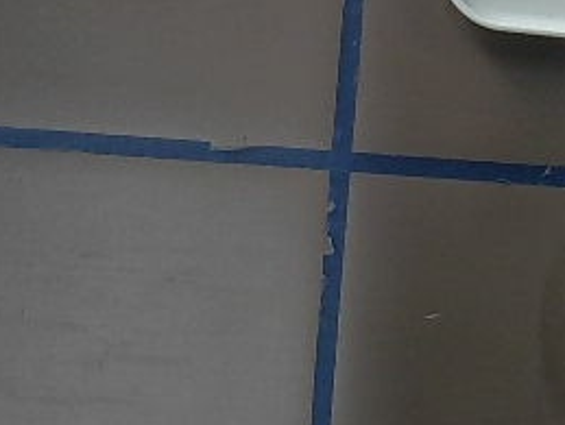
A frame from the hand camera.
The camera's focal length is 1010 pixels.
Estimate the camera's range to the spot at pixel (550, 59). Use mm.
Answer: 483 mm, roughly.
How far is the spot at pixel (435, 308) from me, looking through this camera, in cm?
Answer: The camera is 49.8 cm from the spot at pixel (435, 308).
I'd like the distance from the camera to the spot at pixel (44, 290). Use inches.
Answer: The spot at pixel (44, 290) sits about 20.0 in away.
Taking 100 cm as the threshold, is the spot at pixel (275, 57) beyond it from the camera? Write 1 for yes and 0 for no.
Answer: 0
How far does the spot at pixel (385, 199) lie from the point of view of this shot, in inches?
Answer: Depth: 19.4 in.
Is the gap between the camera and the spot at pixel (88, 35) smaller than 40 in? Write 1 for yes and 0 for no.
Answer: 1
